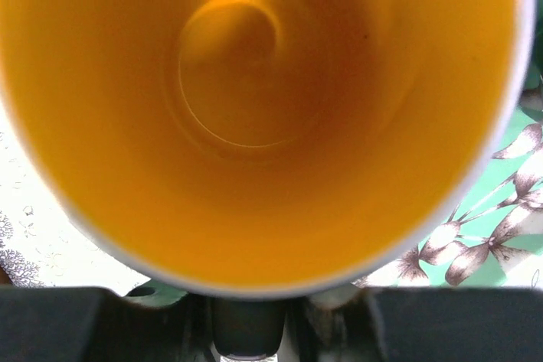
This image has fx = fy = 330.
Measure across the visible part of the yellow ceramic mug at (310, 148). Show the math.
Actual size: about 8.1 cm
Edge pixels: (28, 148), (490, 148)
Size in the image = 490 - 28 = 462 px
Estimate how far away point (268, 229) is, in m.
0.081
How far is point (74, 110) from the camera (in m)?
0.072
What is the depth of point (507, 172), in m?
0.183
